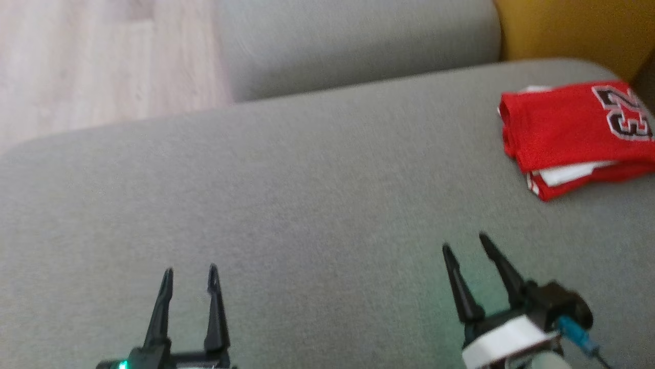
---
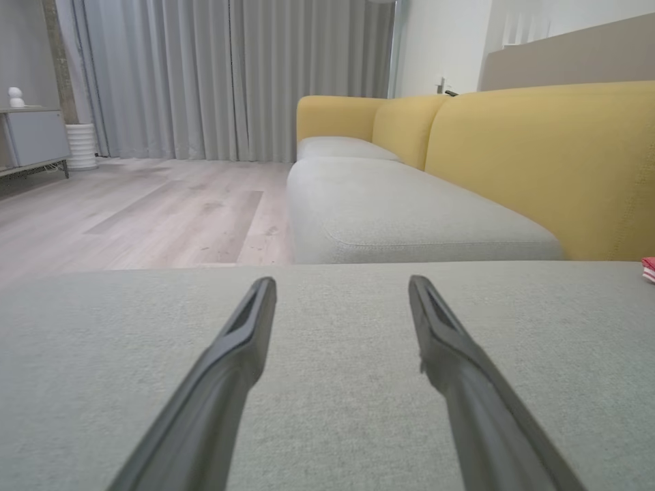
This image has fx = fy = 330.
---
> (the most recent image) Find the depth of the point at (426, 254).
64 centimeters
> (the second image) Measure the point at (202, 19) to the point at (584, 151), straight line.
348 centimeters
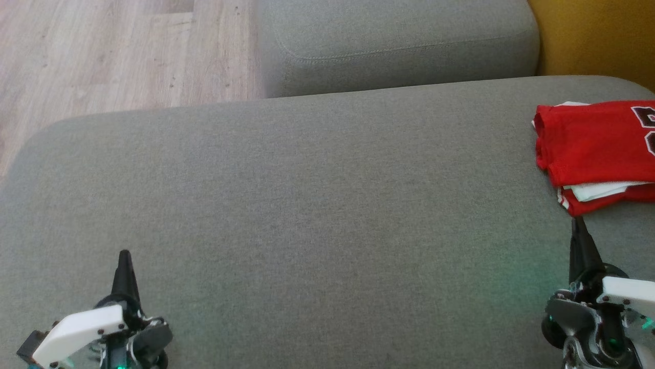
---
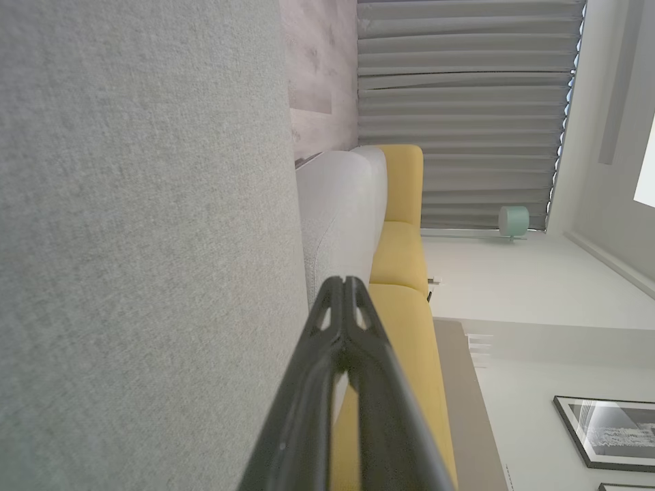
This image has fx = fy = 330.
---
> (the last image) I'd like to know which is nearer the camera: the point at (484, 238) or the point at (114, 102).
The point at (114, 102)
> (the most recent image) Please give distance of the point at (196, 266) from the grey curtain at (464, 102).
364 centimeters
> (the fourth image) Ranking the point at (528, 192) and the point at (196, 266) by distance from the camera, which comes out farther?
The point at (528, 192)
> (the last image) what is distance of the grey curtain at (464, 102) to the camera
323 centimeters
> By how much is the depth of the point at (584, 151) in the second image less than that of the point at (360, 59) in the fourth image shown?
257 centimeters
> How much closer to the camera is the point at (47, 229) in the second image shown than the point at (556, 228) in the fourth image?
186 centimeters
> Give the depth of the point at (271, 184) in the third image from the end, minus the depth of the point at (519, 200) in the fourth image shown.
-87 centimeters
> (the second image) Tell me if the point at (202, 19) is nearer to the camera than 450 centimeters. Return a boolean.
True
